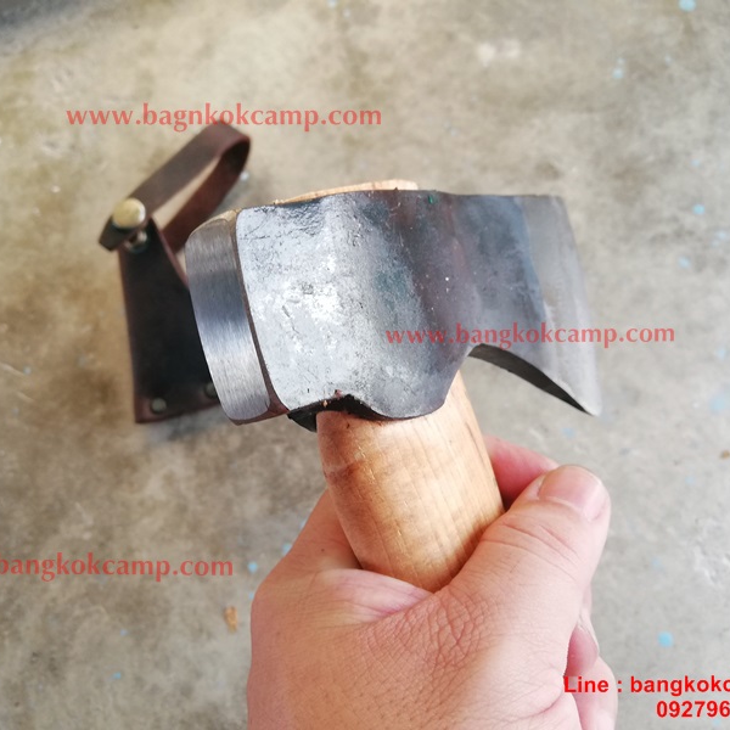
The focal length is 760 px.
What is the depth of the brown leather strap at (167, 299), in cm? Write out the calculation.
Edges: (203, 128), (167, 420)
Physical size ≈ 14.3 cm
Size in the image = √((203 − 167)² + (420 − 128)²) = 294 px
Depth = focal length × physical size / size in the image = 760 × 14.3 / 294 = 37.0 cm
